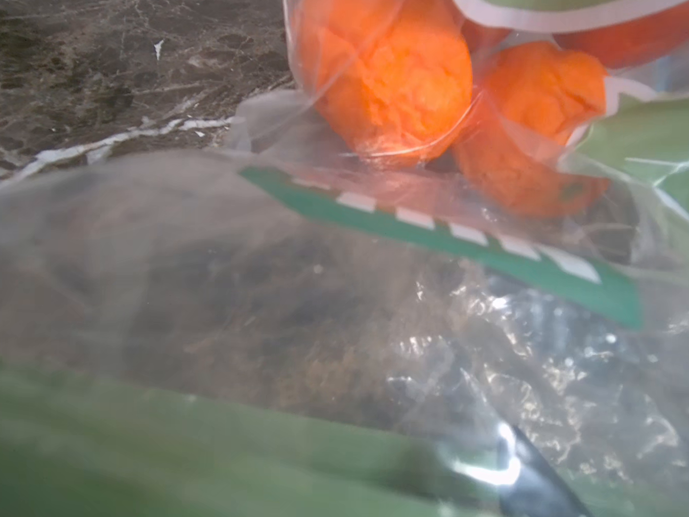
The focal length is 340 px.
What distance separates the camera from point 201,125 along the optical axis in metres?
0.179

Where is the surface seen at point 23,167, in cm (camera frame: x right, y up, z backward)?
(-12.9, 3.5, -15.8)

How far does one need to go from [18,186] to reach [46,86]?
5.8cm

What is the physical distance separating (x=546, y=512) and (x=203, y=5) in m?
0.287

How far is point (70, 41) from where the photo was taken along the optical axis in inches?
7.78

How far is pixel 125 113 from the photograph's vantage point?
178 millimetres

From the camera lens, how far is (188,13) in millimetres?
223

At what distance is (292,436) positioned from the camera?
6.4 cm

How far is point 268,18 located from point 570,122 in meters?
0.203

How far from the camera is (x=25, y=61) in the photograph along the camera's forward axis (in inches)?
7.35

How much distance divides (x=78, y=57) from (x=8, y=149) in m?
0.062

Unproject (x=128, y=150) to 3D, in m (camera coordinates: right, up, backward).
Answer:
(-0.095, 0.046, -0.167)

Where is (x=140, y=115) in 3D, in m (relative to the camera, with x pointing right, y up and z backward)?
(-0.096, 0.064, -0.178)

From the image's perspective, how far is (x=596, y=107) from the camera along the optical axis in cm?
10.7

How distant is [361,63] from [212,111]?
10.1 centimetres

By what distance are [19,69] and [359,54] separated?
0.174 meters

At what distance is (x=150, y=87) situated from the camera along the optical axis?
0.188m

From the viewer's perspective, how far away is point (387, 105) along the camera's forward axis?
0.119 metres
